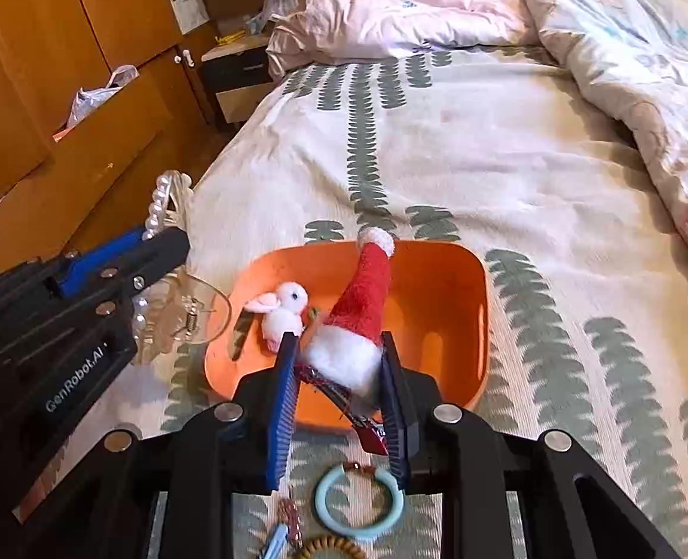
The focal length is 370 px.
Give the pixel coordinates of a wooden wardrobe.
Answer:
[13, 47]

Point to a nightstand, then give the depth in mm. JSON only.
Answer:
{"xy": [234, 71], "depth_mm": 1357}

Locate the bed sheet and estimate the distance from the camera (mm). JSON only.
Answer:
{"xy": [462, 155], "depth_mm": 451}

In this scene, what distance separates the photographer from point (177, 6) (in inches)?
47.70

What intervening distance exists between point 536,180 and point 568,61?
421 millimetres

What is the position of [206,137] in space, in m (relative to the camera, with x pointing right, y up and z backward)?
(-0.655, 0.669, -1.580)

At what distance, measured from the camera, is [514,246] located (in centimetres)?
33.7

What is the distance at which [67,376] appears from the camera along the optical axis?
0.076 metres

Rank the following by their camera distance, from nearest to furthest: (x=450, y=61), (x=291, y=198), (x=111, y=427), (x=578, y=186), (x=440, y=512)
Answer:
(x=440, y=512)
(x=111, y=427)
(x=578, y=186)
(x=291, y=198)
(x=450, y=61)

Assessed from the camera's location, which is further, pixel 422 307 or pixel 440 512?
pixel 422 307

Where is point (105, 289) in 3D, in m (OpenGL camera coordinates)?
(-0.080, -0.005, -0.107)

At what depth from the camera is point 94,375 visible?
0.086 metres

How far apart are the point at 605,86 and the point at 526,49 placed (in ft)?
1.173

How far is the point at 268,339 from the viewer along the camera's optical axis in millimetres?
313

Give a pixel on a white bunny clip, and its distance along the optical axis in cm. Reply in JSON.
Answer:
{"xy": [282, 313], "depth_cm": 31.3}

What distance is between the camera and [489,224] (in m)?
0.355

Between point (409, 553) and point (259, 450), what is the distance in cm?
20.6

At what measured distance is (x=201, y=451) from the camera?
0.211 feet

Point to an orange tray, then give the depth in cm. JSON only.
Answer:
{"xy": [453, 298], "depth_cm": 30.5}

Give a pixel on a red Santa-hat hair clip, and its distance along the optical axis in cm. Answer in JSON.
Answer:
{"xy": [361, 316], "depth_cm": 11.0}

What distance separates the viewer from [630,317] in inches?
9.99

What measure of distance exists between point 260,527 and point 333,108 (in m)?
0.644

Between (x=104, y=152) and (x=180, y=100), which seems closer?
(x=104, y=152)
